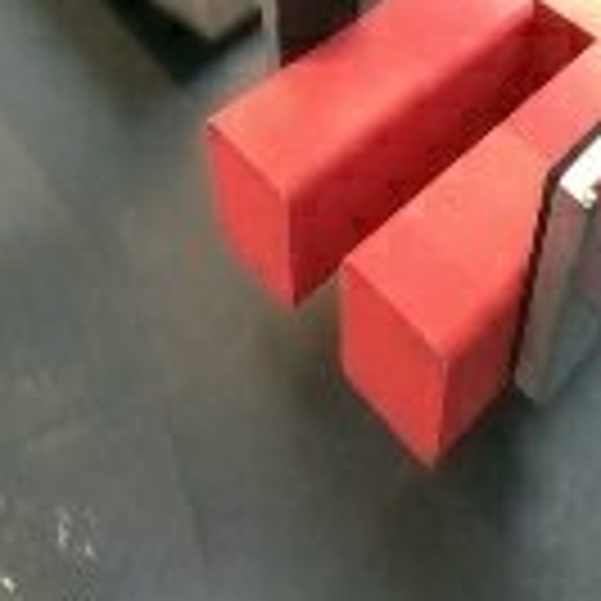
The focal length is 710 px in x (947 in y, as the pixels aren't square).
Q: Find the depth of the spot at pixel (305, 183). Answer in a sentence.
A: I'd estimate 13.6 cm.
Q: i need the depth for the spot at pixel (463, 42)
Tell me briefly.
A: Estimated at 15.6 cm.
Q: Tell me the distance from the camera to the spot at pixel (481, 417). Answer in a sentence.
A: It's 16.2 cm away.
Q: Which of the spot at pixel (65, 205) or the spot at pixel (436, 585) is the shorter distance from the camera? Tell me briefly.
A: Should be the spot at pixel (436, 585).
